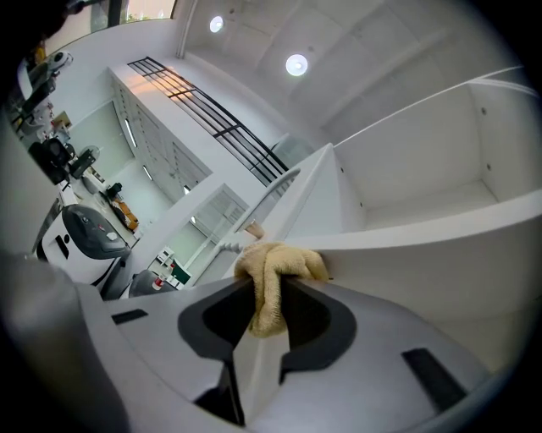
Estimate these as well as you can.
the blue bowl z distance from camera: not visible
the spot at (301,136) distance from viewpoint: 3067 mm
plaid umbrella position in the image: not visible
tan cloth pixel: (277,273)
